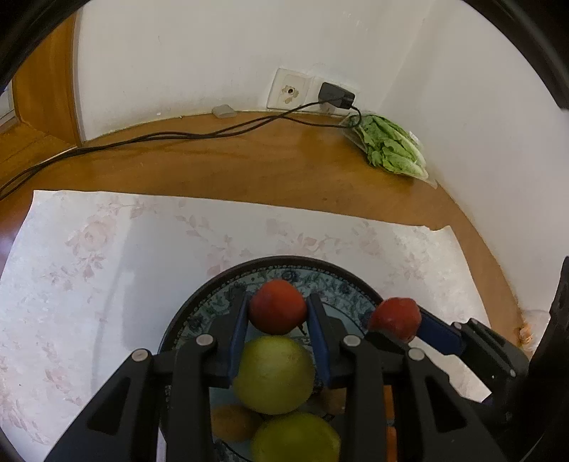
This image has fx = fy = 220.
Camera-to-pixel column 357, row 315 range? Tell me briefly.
I'd say 0.153 m.
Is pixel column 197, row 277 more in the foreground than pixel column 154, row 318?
No.
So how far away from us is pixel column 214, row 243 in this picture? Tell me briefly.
It's 0.169 m away.
